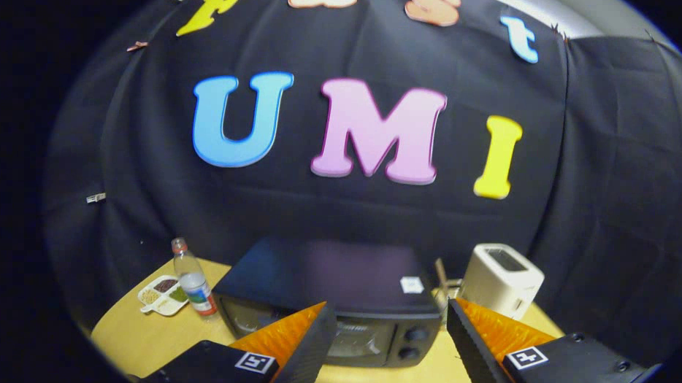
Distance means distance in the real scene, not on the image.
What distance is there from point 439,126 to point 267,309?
69.2cm

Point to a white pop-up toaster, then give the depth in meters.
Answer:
(502, 279), 0.345 meters

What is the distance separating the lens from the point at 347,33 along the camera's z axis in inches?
23.94

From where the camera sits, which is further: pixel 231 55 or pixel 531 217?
pixel 531 217

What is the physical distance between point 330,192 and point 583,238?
3.303 ft

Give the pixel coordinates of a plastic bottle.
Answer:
(194, 287)

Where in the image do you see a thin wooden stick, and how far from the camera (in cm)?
[441, 277], 51.4 cm

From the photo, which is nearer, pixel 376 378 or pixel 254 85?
pixel 376 378

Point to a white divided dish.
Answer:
(163,295)

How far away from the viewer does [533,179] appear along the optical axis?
69.2 cm

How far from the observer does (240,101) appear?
64.9 centimetres

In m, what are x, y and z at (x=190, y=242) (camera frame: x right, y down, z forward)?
(-0.578, 0.198, 0.752)

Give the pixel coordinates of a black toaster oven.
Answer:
[335, 284]

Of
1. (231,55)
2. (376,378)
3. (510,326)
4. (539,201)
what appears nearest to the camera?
(510,326)

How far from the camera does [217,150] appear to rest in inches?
26.78

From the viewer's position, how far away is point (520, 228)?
0.734 meters

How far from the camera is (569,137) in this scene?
617 millimetres

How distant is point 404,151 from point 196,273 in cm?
64.3

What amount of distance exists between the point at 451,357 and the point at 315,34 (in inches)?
40.54

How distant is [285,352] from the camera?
0.085 metres

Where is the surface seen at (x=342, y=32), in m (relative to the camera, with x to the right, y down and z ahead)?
(-0.035, -0.586, 0.607)

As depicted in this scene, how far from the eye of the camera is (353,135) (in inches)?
26.38
